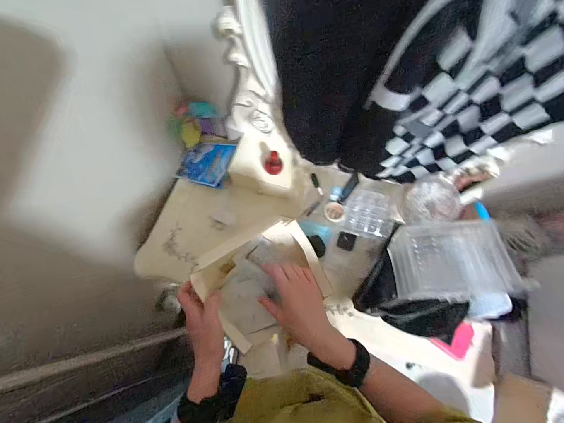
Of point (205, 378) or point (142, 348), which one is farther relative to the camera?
point (142, 348)

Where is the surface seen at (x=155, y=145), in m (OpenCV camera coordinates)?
(-0.362, -0.188, 0.726)

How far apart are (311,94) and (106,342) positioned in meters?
0.68

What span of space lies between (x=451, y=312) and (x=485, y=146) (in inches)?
13.86

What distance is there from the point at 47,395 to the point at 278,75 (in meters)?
0.71

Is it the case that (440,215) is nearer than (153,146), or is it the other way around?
(440,215)

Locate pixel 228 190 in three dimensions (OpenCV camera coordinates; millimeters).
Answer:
(-150, -59, 709)

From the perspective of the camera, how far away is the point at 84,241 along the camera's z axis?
1.804 ft

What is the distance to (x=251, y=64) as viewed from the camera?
496mm

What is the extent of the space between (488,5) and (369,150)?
25.3 cm

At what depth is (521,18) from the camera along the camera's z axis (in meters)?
0.26

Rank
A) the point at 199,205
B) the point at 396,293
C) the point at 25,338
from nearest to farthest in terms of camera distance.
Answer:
the point at 25,338, the point at 396,293, the point at 199,205

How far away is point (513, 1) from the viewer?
24.1cm

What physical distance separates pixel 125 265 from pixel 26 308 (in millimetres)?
222

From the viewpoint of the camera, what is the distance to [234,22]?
421 millimetres

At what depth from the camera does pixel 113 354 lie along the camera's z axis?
56.6 cm

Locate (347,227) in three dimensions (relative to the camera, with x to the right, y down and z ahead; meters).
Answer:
(0.163, 0.040, 0.631)

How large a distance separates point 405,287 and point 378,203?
201 millimetres

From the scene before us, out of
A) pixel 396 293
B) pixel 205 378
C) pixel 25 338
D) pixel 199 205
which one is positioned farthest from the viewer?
pixel 199 205

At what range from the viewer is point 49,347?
0.46 metres

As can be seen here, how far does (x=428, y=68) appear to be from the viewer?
0.32 metres

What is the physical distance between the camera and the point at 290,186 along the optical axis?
712mm

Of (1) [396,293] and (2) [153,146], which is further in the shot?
(2) [153,146]
